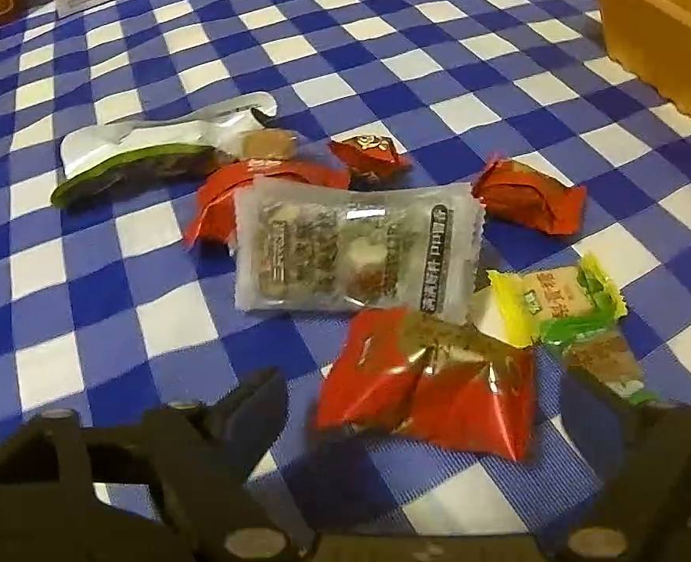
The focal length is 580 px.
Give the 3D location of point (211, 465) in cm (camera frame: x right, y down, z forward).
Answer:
(-2.0, 2.7, 8.3)

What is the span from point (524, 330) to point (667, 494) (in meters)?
0.12

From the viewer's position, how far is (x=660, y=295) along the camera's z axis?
20.0 cm

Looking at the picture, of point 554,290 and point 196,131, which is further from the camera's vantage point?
point 196,131

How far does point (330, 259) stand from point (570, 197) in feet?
0.35

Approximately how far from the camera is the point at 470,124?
10.80 inches

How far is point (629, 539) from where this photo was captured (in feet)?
0.19

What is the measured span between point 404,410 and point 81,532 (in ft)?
0.36

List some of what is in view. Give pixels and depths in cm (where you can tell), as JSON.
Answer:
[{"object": "clear-wrapped bar", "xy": [355, 255]}, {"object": "red foil packet", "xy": [434, 388], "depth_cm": 15.8}, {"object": "red candy", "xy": [524, 197], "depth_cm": 21.9}, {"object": "yellow-green candy", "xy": [552, 302], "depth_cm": 19.0}]

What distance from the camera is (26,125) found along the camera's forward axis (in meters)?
0.30

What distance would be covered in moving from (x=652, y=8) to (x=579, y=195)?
120 mm

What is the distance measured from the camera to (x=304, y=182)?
0.22 m

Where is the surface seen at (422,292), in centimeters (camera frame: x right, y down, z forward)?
(2.5, 0.4, 18.6)

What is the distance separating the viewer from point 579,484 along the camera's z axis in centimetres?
15.9

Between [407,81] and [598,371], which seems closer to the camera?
[598,371]

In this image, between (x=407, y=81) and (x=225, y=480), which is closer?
(x=225, y=480)

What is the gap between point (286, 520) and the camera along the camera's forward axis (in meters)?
0.16

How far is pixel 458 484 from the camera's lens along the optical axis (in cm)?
16.5
